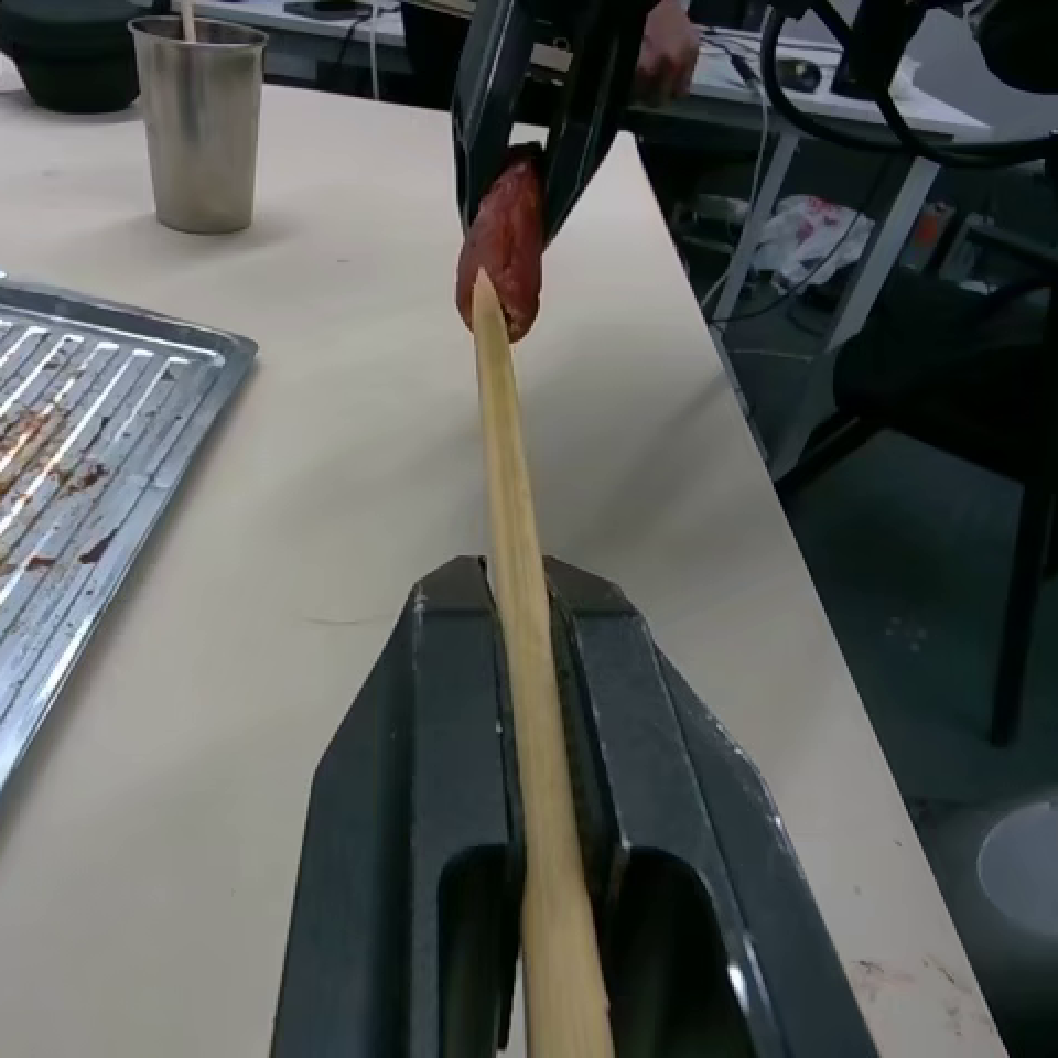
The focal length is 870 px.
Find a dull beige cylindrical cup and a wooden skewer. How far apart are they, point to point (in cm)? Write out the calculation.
Dull beige cylindrical cup: pixel (201, 89), depth ≈ 38.9 cm
Wooden skewer: pixel (567, 1008), depth ≈ 5.8 cm
Offset across the image ≈ 26.1 cm
Depth offset = 38.9 - 5.8 = 33.1 cm
Total distance = sqrt(offset across the image^2 + depth offset^2) = sqrt(26.1^2 + 33.1^2) = 42.2 cm
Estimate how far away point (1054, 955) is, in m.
0.30
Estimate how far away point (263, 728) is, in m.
0.19
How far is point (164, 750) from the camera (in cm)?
18.4
